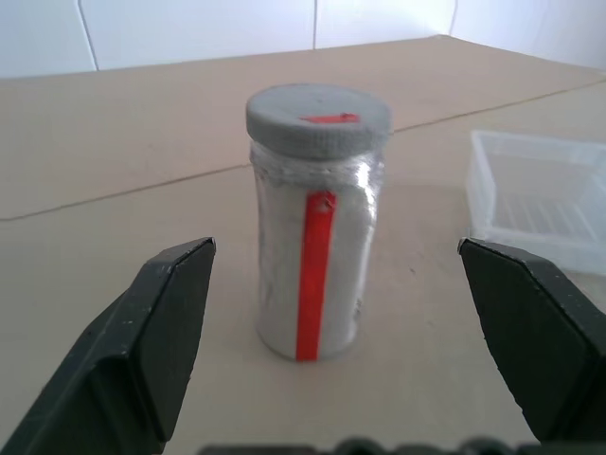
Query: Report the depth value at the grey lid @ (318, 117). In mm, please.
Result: 127
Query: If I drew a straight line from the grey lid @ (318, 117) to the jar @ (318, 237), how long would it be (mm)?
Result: 45
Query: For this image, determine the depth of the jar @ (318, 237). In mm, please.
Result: 144
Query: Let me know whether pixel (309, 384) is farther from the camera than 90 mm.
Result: Yes.
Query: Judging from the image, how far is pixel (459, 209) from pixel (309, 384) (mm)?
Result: 184
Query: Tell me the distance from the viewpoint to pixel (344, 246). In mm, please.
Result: 152
